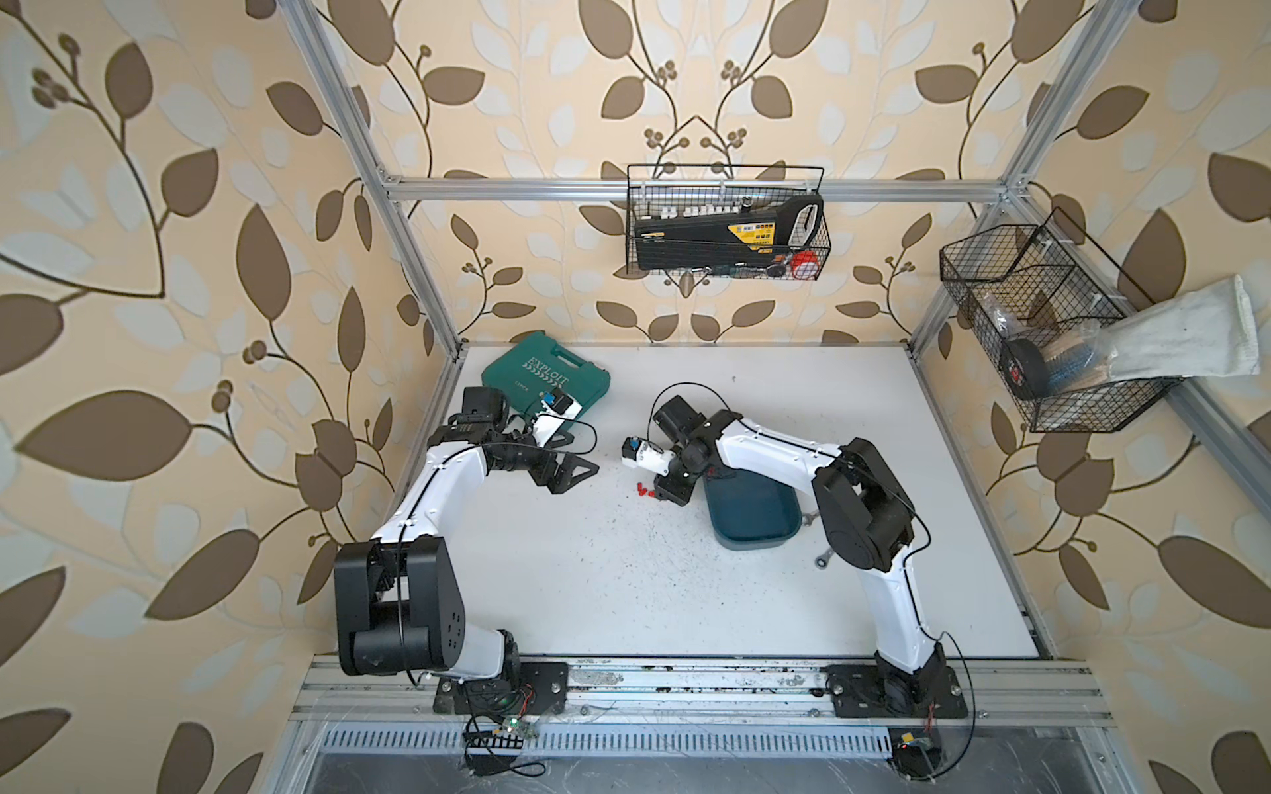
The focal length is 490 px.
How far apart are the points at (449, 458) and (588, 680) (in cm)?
44.3
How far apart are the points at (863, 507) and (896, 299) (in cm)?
78.1
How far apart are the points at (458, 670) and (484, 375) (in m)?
0.69
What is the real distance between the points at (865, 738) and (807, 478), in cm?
45.2
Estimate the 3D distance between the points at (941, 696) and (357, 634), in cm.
81.0
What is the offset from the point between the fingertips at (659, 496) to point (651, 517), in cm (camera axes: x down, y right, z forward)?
4.0, -1.4, -0.6
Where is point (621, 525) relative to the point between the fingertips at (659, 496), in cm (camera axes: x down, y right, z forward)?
5.2, -7.1, -1.1
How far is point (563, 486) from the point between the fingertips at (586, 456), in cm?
10.2
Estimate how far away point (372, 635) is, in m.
0.44
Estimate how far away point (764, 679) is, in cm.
76.9
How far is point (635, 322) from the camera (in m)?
1.22
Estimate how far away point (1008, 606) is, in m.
0.84
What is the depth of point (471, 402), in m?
0.71
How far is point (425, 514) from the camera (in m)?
0.49
